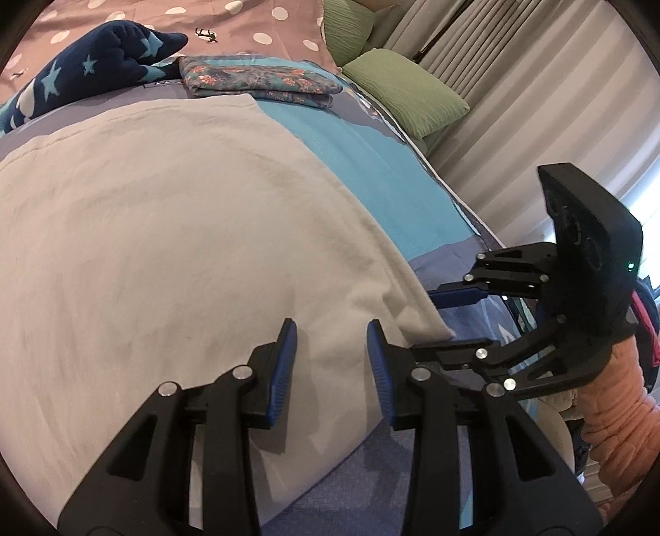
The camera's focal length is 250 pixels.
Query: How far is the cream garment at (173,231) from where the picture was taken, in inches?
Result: around 4.6 inches
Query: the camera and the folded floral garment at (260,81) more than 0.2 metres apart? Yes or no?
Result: yes
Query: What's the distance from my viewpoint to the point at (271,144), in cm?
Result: around 19.1 centimetres
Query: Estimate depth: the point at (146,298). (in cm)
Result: around 9.5 centimetres
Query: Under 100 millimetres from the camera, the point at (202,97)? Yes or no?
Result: no
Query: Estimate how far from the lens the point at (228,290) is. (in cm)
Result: around 11.5 centimetres
